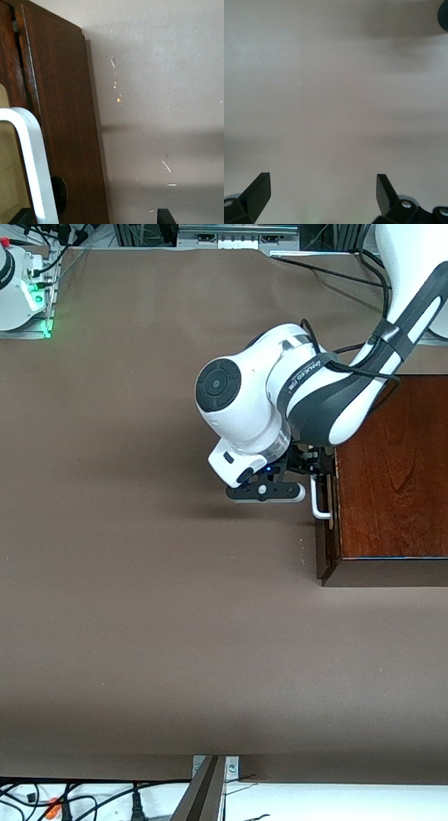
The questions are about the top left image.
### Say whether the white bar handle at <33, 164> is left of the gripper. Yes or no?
Yes.

